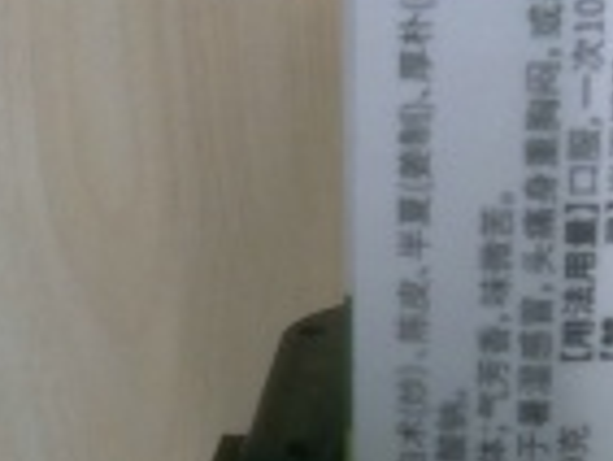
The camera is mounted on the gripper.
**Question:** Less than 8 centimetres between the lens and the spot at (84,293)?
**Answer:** no

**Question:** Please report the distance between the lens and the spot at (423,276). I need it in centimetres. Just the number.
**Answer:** 6.3

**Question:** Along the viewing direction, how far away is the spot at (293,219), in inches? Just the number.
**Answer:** 7.5

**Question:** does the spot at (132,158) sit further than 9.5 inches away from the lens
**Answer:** no

